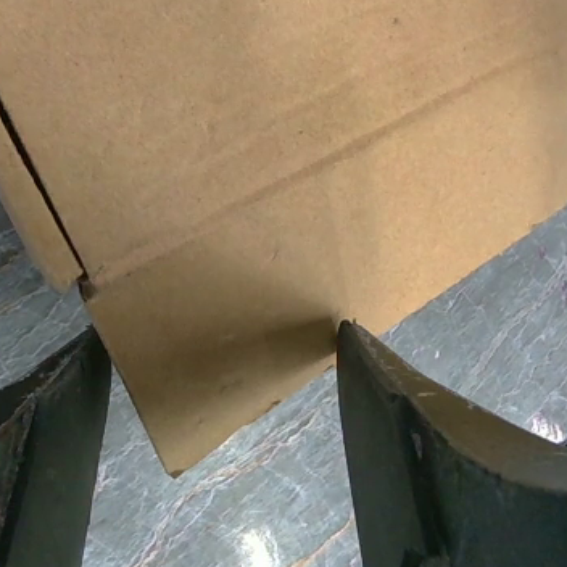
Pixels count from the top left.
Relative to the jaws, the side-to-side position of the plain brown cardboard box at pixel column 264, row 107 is 0.9 centimeters right.
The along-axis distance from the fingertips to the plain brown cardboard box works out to 2.3 centimeters.
